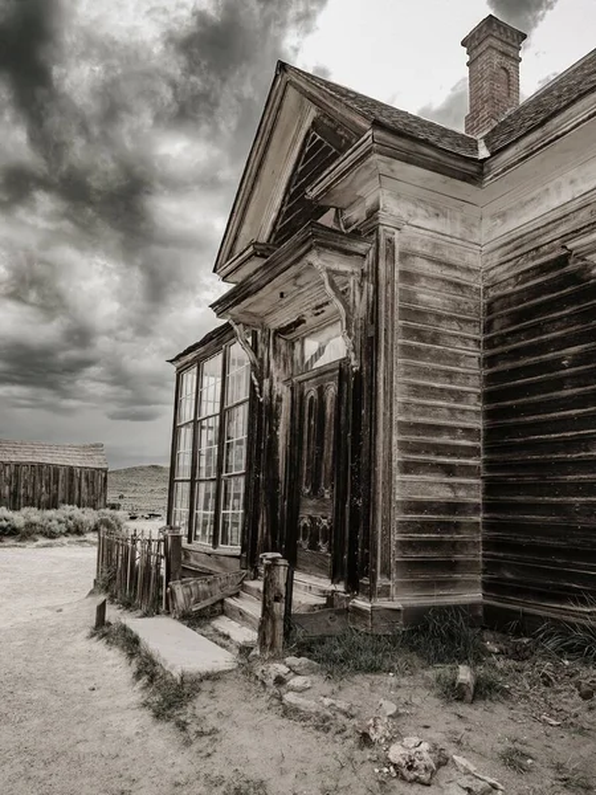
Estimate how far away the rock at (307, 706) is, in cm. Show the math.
Endpoints: (281, 698), (332, 718)
Physical size ≈ 34.0 cm
Apparent size = √((332 - 281)² + (718 - 698)²) = 55 px
Focal length ≈ 610 px
Depth = focal length · physical size / apparent size = 610 · 34.0 / 55 = 377.1 cm
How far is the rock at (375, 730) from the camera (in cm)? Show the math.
Endpoints: (357, 730), (394, 731)
Physical size ≈ 20.0 cm
Apparent size = √((394 - 357)² + (731 - 730)²) = 37 px
Depth = focal length · physical size / apparent size = 610 · 20.0 / 37 = 329.7 cm
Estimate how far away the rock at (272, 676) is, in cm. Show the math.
Endpoints: (256, 675), (293, 675)
Physical size ≈ 27.0 cm
Apparent size = 293 - 256 = 37 px
Depth = focal length · physical size / apparent size = 610 · 27.0 / 37 = 445.1 cm
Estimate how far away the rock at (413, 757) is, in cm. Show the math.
Endpoints: (389, 746), (437, 771)
Physical size ≈ 27.0 cm
Apparent size = √((437 - 389)² + (771 - 746)²) = 54 px
Depth = focal length · physical size / apparent size = 610 · 27.0 / 54 = 305.0 cm
